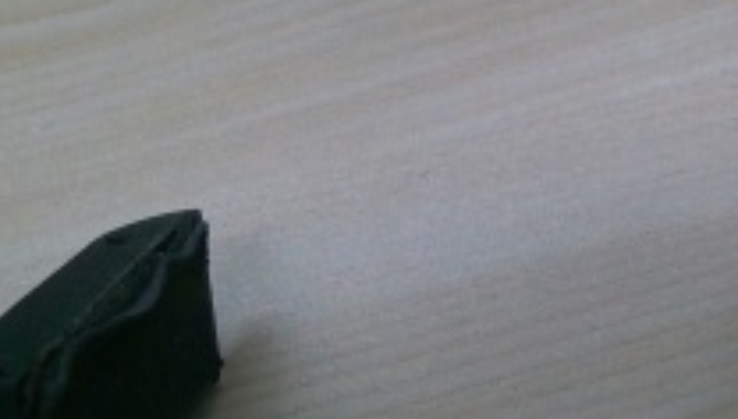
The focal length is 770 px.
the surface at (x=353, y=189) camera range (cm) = 11.6
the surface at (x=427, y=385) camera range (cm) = 10.1
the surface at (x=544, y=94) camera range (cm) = 12.0
